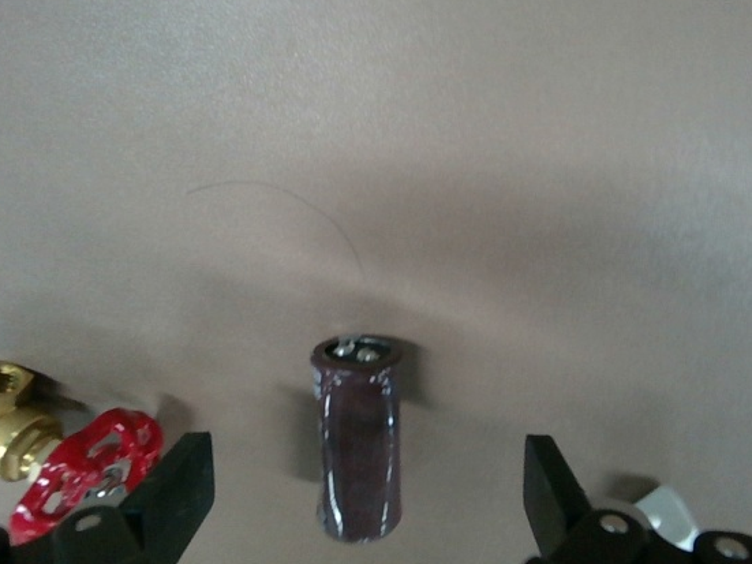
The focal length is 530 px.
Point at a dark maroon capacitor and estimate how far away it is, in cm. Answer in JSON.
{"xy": [359, 443], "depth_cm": 16.3}
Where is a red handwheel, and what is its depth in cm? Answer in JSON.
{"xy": [73, 463], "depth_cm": 15.5}
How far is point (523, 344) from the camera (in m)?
0.18
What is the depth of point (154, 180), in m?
0.17
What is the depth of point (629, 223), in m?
0.17
